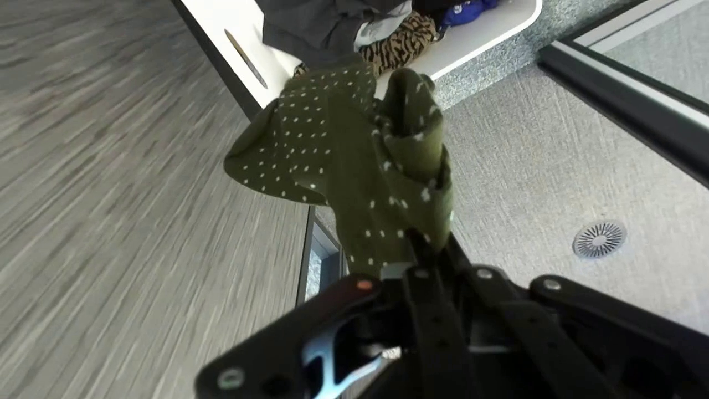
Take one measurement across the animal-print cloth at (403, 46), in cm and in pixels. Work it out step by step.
True span ≈ 5.2 cm
Edges: (393, 32), (413, 60)
Span in the image = √((413 - 393)² + (60 - 32)²) = 34 px
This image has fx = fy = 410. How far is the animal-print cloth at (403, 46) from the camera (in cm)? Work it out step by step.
Distance from the camera = focal length · true span / span in the image = 410 · 5.2 / 34 = 62.7 cm
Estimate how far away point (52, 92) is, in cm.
57.7
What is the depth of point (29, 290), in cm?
44.8
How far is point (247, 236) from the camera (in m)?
0.94
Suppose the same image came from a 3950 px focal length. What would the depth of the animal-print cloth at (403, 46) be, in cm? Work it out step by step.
Distance from the camera = focal length · true span / span in the image = 3950 · 5.2 / 34 = 604.1 cm
